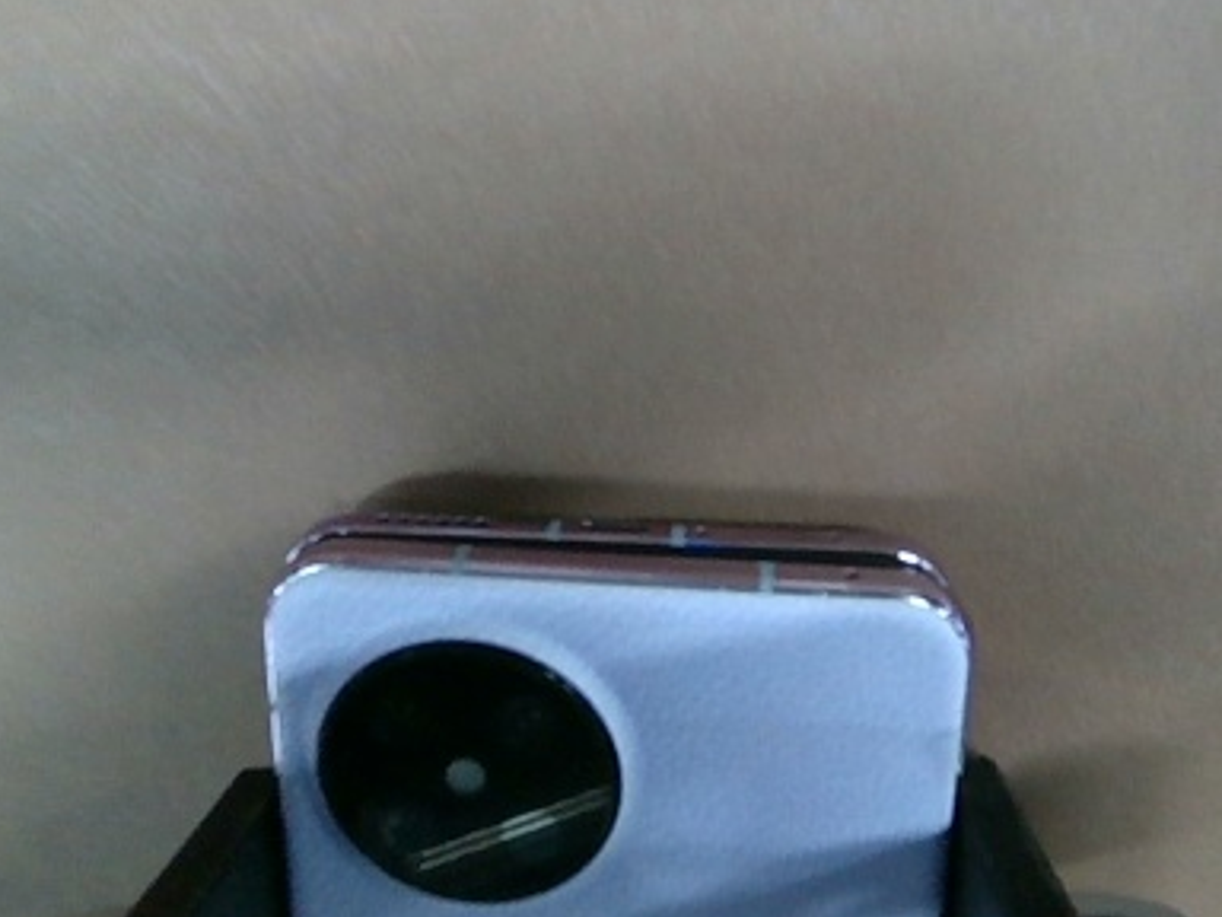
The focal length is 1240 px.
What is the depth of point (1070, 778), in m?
0.145
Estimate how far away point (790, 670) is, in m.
0.126
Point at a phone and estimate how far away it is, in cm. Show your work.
Pixel: (618, 772)
Edges: (284, 810), (949, 810)
Size in pixels = 949 − 284 = 665 px
Real size ≈ 7.2 cm
Distance from the camera = focal length × real size ÷ size in pixels = 1240 × 7.2 ÷ 665 = 13.4 cm
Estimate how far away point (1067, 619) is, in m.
0.140
